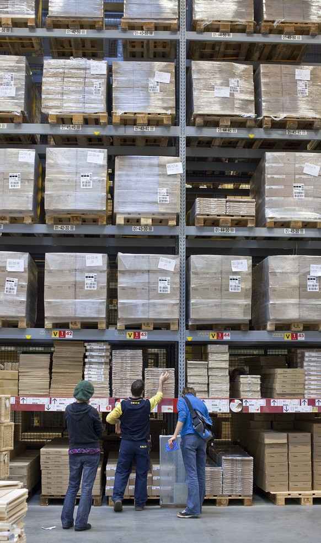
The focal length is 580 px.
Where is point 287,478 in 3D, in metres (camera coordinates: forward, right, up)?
(8.14, 1.79, -2.92)

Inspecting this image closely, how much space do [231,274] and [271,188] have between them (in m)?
1.45

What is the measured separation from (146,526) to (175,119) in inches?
234

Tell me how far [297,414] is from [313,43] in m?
5.99

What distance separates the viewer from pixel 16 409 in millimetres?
8023

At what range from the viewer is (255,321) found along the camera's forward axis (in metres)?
8.86

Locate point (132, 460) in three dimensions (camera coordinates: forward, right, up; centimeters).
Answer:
(747, -37, -245)

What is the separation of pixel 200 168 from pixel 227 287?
257 cm

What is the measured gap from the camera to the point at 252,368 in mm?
9664

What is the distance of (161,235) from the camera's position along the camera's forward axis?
8.83 m

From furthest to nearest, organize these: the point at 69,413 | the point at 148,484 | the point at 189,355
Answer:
the point at 189,355, the point at 148,484, the point at 69,413

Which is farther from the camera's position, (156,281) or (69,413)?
(156,281)

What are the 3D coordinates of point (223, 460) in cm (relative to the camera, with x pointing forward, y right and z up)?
(801, 87, -262)

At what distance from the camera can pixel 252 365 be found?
31.7 feet

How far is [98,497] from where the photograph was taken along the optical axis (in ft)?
25.8

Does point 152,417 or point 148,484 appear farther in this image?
point 152,417

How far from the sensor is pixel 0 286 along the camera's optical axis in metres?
8.03

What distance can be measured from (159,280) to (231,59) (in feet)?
14.0

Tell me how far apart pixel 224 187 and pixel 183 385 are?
4.12 m

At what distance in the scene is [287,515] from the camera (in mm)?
7504

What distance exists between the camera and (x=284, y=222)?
8633mm

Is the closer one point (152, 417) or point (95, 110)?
point (95, 110)

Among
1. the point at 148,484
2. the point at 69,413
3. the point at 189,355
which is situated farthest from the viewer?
the point at 189,355
